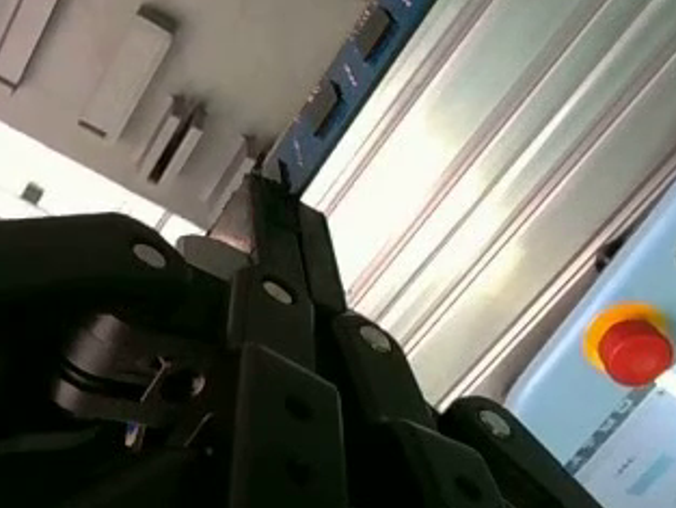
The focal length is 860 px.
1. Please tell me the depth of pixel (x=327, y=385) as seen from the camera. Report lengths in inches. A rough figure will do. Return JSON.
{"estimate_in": 4}
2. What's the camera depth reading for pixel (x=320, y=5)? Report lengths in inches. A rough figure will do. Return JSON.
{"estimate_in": 14}
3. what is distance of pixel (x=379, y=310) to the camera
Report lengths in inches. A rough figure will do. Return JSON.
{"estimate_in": 17}
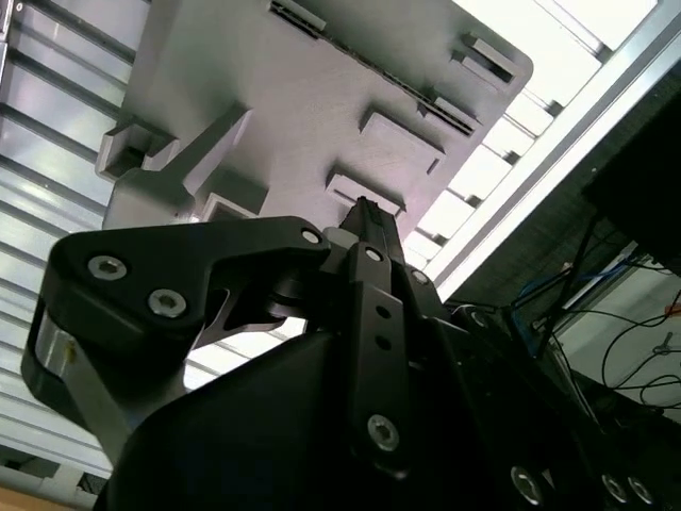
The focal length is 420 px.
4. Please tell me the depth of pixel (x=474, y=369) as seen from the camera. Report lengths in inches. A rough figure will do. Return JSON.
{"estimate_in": 3}
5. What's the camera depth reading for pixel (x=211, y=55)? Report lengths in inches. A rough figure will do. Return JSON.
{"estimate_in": 10}
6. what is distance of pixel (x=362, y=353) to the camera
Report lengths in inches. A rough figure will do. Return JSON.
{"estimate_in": 3}
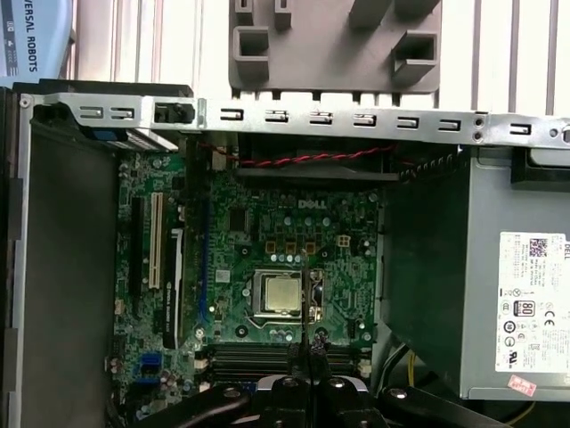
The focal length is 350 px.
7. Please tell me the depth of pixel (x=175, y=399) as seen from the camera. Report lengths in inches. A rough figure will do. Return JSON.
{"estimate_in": 13}
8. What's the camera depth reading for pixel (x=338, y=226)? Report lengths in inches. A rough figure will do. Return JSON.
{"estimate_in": 13}
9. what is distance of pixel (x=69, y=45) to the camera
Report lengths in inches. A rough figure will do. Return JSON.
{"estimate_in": 13}
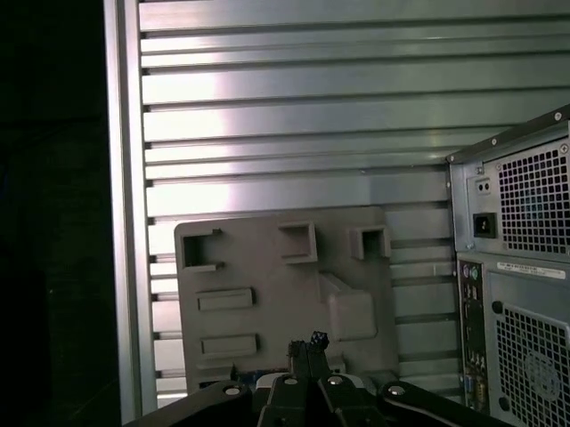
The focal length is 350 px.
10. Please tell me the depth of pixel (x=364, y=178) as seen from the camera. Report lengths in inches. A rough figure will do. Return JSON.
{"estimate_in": 15}
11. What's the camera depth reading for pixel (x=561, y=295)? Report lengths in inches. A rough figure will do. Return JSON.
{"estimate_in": 9}
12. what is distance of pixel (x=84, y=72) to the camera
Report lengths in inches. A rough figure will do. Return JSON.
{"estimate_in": 46}
